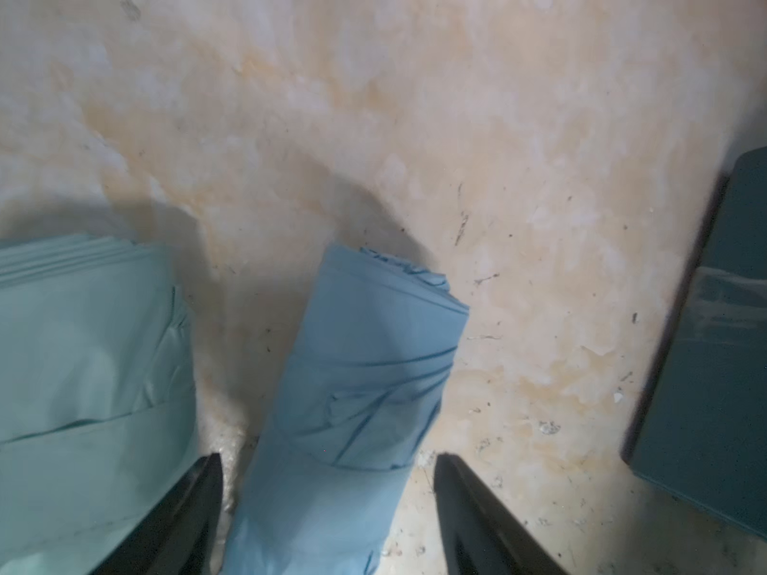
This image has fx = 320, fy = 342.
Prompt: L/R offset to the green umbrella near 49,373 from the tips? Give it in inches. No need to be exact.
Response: 3 inches to the left, roughly.

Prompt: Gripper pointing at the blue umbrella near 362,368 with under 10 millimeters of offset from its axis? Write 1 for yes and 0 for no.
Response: 0

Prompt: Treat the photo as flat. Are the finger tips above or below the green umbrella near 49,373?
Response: The finger tips appear below the green umbrella near 49,373 in the photo.

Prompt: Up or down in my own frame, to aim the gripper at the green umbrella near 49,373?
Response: Shift up.

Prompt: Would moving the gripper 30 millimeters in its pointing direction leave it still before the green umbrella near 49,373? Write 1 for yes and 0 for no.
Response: 0

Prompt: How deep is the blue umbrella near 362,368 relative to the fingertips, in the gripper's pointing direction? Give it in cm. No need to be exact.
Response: Around 2 centimeters to go.

